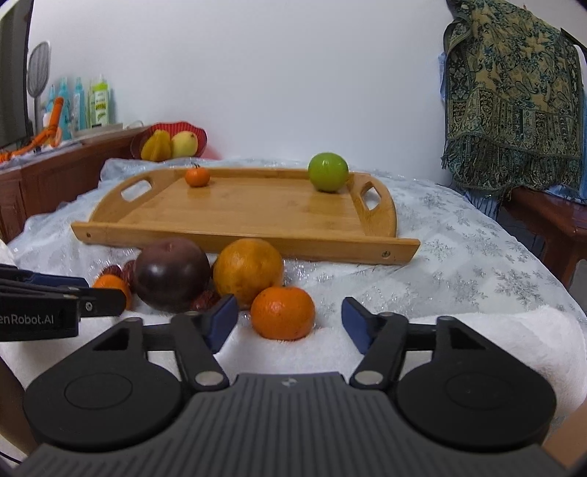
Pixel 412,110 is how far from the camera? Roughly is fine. approximately 0.69 m
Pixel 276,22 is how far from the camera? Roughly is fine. approximately 0.63 m
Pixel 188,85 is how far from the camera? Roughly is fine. approximately 0.73 m
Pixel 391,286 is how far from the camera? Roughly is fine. approximately 0.22 m
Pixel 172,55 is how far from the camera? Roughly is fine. approximately 0.69 m
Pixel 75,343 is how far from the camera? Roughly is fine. approximately 0.14 m
